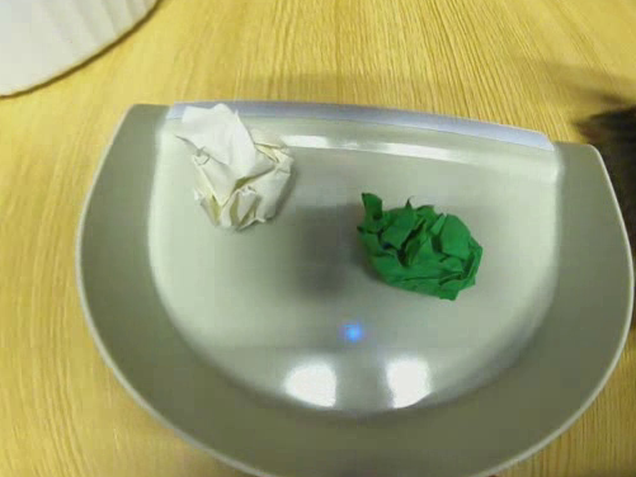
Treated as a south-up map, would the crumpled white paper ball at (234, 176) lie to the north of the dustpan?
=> no
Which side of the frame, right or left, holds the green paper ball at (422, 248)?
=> right
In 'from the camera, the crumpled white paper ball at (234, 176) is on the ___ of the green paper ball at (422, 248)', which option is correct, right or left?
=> left
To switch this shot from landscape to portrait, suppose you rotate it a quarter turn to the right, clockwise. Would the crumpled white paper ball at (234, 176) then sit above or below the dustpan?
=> above
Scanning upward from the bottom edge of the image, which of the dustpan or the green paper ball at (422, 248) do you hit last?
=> the green paper ball
